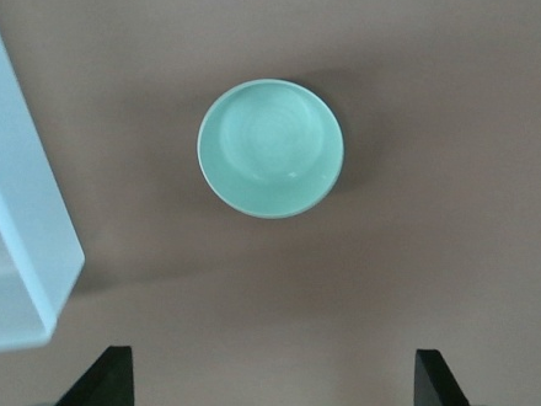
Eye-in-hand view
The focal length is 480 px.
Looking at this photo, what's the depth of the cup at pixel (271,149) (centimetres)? 43.5 cm
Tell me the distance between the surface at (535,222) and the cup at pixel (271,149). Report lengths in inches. 11.0 in
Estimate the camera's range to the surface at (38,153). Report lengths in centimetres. 43.2 cm
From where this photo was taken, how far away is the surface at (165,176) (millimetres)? 451 mm
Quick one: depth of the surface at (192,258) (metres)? 0.492 m
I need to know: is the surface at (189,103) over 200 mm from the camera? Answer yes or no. yes
